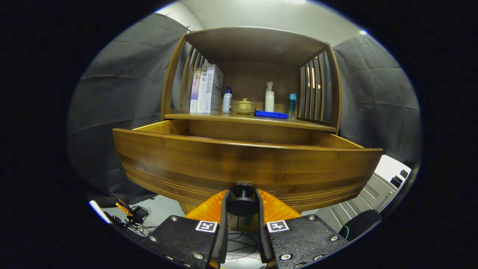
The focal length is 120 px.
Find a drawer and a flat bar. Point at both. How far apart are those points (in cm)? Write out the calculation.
Drawer: at (246, 164), depth ~ 14.5 cm
Flat bar: at (272, 114), depth ~ 47.8 cm
Gap in the image plane ~ 18.8 cm
Depth gap = 47.8 - 14.5 = 33.3 cm
Total distance = sqrt(gap in the image plane**2 + depth gap**2) = sqrt(18.8**2 + 33.3**2) = 38.2 cm
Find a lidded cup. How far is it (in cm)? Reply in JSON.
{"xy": [244, 106], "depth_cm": 51.6}
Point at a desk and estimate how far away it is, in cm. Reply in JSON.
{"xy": [250, 120], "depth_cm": 30.8}
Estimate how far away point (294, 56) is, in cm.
40.8
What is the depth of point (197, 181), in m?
0.156
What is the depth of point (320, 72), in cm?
32.7
